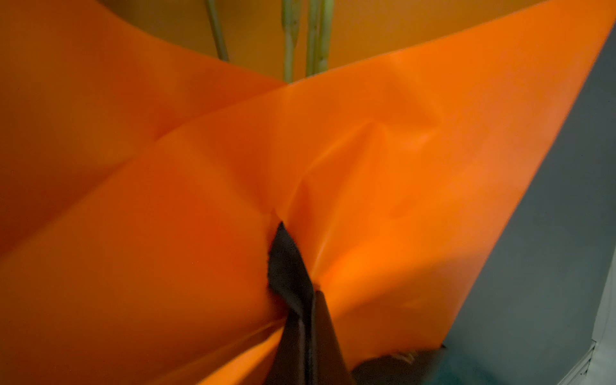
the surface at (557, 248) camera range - 254 millimetres
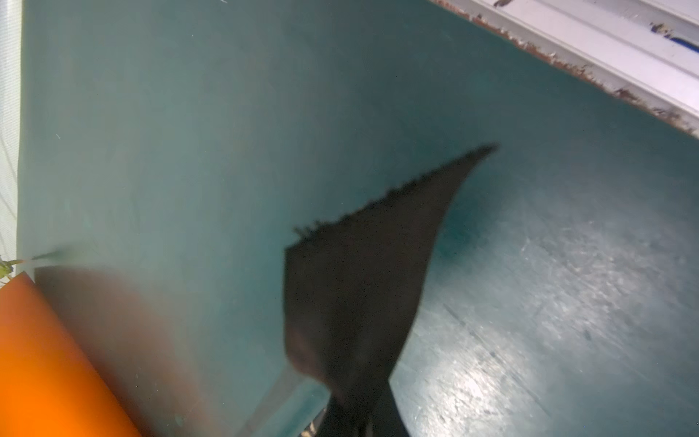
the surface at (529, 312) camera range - 106 millimetres
